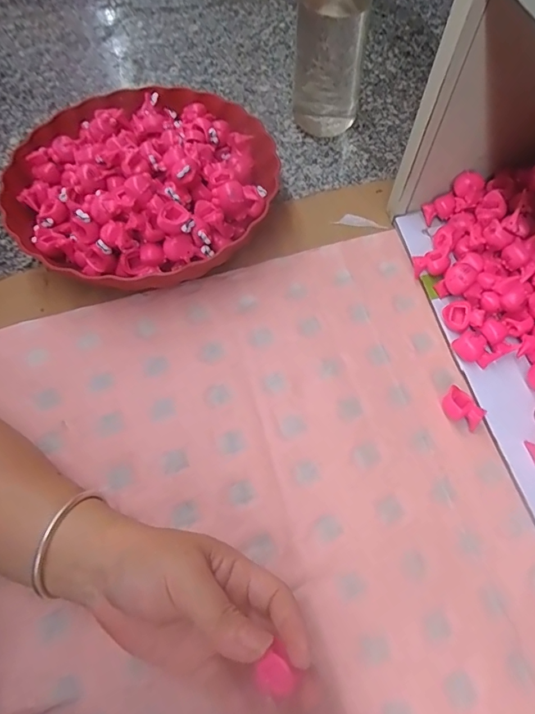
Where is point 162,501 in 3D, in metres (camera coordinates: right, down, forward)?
(-0.075, 0.103, 0.330)

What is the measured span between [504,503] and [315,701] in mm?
183

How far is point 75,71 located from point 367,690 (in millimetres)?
629

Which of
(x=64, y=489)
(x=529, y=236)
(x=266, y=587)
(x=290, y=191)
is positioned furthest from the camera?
(x=290, y=191)

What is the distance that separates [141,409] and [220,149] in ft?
0.86

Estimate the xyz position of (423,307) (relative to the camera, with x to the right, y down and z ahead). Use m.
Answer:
(0.140, -0.044, 0.391)

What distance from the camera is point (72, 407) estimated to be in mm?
358

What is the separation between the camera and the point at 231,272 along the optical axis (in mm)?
411

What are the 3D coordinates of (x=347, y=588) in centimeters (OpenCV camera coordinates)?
(5.5, 15.7, 30.6)

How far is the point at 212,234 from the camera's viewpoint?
1.227 feet

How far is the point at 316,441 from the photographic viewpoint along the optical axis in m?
0.35

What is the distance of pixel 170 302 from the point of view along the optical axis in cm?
39.9

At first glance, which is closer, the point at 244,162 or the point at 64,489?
the point at 64,489

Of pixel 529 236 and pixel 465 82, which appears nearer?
pixel 465 82

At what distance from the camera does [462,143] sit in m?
0.35

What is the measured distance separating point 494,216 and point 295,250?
0.582ft

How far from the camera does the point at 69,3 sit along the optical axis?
1.794 feet

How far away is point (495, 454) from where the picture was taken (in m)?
0.34

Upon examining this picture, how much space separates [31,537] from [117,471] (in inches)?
3.23

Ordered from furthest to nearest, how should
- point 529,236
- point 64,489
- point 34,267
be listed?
point 34,267 > point 529,236 > point 64,489

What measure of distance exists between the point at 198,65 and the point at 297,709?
0.63m

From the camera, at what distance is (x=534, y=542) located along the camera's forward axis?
12.31 inches

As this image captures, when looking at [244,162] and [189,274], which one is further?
[244,162]
